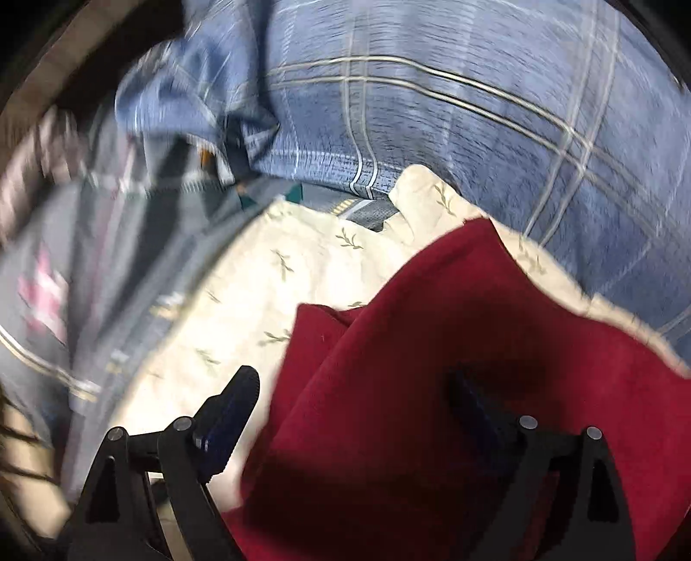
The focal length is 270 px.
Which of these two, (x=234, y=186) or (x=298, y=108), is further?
(x=234, y=186)

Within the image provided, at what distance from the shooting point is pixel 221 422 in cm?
7.1

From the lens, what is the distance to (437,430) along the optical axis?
0.286 ft

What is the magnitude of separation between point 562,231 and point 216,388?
22.6cm

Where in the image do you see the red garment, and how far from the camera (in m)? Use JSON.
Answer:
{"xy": [432, 410], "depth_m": 0.092}

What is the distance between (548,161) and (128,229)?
323mm

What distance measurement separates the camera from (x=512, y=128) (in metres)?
0.106

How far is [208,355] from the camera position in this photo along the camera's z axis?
141mm

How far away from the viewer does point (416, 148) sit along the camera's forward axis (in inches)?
5.99

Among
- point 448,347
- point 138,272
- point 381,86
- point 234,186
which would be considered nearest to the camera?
point 448,347

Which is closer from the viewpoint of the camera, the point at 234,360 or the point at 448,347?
the point at 448,347

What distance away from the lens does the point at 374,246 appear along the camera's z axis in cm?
16.7

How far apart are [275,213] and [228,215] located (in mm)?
46

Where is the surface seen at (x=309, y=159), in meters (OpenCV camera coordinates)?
(-0.038, -0.126, 0.224)

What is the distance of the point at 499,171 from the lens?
0.128 meters

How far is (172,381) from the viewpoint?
0.135 meters

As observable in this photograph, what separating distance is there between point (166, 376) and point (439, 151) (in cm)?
22.9

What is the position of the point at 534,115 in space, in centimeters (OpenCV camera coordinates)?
(10.1, -9.8, 9.4)
